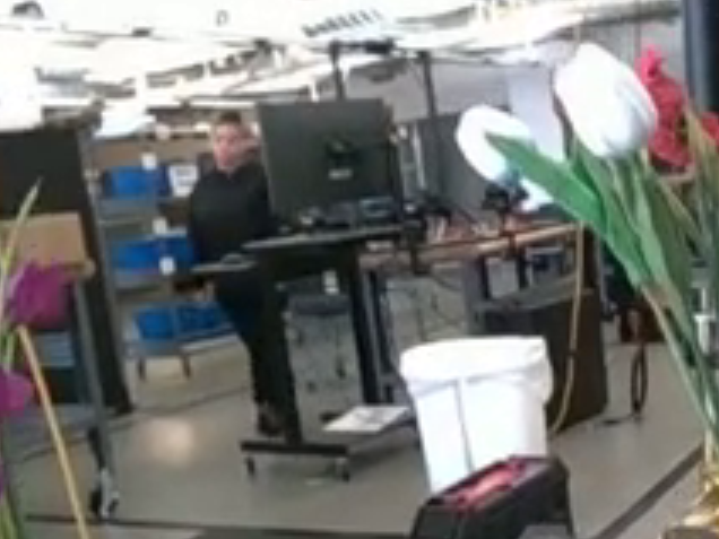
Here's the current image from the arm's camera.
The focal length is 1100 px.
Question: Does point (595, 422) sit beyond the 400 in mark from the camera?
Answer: No

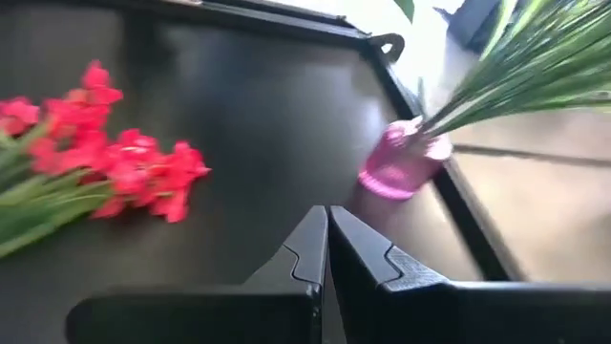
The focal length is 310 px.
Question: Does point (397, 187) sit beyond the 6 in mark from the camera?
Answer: Yes

